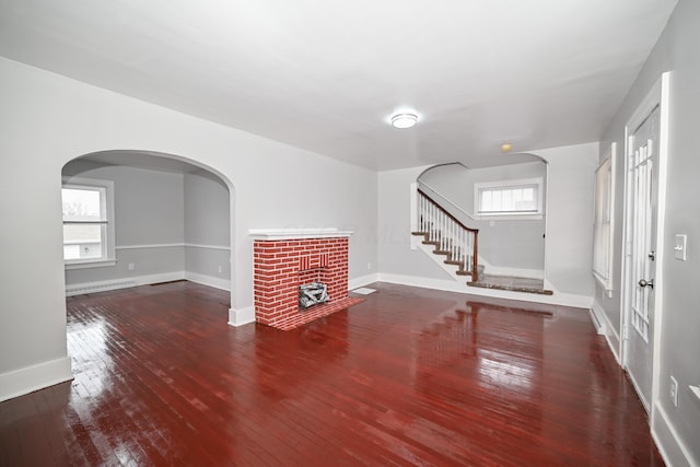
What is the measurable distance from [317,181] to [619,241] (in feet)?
13.4

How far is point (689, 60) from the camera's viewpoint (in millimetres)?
1521

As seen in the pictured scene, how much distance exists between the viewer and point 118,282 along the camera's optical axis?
5.93 meters

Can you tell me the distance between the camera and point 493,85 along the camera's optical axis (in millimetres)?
2609

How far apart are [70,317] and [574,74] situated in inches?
257

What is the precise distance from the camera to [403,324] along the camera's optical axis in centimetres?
386

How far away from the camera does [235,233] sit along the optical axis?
3826 mm

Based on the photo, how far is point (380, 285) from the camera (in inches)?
244

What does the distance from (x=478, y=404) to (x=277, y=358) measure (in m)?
1.81

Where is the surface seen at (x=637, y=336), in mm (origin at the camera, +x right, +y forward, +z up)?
(2338, 2377, -837)

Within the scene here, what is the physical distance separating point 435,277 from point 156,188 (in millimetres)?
6438

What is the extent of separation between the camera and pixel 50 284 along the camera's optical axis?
2455mm

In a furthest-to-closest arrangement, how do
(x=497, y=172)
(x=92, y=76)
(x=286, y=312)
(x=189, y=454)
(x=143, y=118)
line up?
(x=497, y=172)
(x=286, y=312)
(x=143, y=118)
(x=92, y=76)
(x=189, y=454)

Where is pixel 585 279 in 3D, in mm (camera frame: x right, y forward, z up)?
(3723, 4609, -726)

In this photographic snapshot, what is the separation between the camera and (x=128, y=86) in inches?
105

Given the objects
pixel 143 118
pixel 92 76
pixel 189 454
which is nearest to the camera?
pixel 189 454

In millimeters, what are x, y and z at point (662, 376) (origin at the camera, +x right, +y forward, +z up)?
(1887, 1764, -866)

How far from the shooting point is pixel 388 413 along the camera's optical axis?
2.02m

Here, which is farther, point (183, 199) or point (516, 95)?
point (183, 199)

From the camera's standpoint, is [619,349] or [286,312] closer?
[619,349]

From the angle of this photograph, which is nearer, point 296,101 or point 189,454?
point 189,454

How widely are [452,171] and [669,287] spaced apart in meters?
5.62

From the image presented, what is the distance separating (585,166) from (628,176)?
234cm
